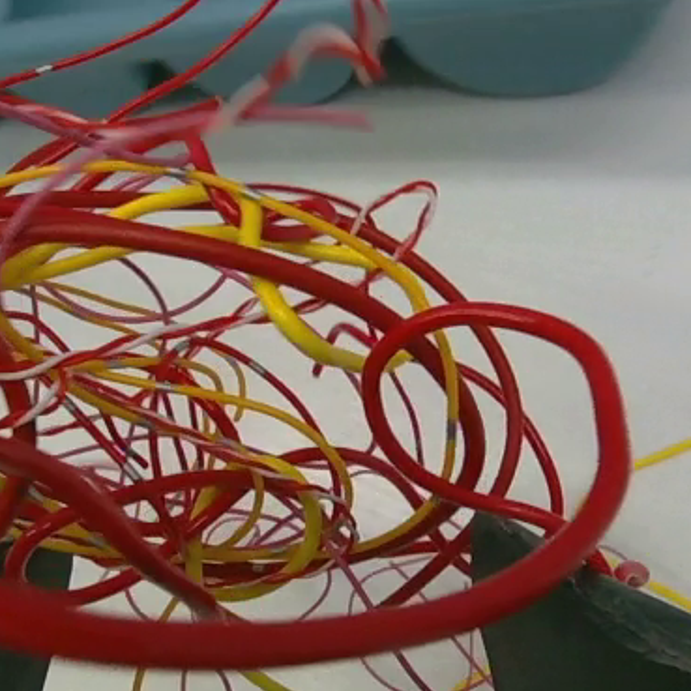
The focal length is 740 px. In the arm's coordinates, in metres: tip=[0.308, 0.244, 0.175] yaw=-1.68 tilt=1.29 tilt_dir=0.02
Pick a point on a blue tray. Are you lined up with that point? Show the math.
Blue tray: at (487, 38)
Spot straight below the gripper: (447, 627)
Gap right in the image ≈ 0.052 m
Gap up in the image ≈ 0.188 m
Image right, in the arm's axes = (cos(yaw), sin(yaw)) = (cos(-1.68), sin(-1.68)) = (-0.109, -0.994)
Image up, in the arm's axes = (-sin(yaw), cos(yaw)) = (0.994, -0.109)
Move = gap right × image right + gap up × image up = 0.052 × (-0.109, -0.994) + 0.188 × (0.994, -0.109) = (0.181, -0.072) m
Target = tip + move = (0.308, 0.244) + (0.181, -0.072) = (0.489, 0.172) m
Length of the move = √(0.181² + (-0.072)²) = 0.195 m
Lined up (within 0.02 m)? 0.195 ≥ 0.02, so no
